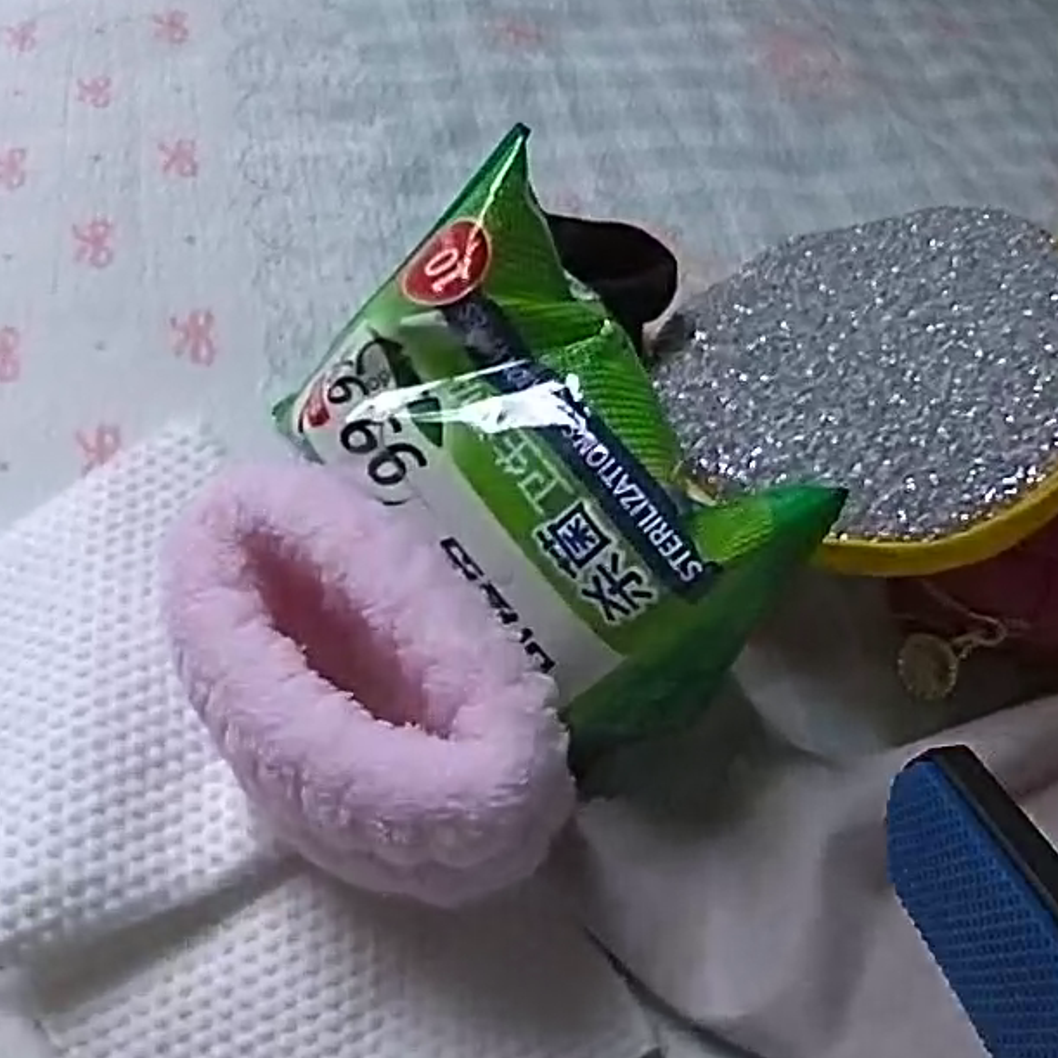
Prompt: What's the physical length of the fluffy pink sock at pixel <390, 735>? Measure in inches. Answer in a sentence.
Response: The estimated length of the fluffy pink sock at pixel <390, 735> is 3 in.

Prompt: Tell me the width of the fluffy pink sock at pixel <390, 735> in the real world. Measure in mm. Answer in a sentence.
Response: A grasp on the fluffy pink sock at pixel <390, 735> requires a jaw opening of about 46 mm.

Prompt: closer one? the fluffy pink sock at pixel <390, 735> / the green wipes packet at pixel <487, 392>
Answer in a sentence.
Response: In the comparison between the fluffy pink sock at pixel <390, 735> and the green wipes packet at pixel <487, 392>, the closer to the camera is the fluffy pink sock.

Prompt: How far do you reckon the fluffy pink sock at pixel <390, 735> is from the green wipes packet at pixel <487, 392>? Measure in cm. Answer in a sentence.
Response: A straight line from the fluffy pink sock at pixel <390, 735> to the green wipes packet at pixel <487, 392> would be 6 cm long.

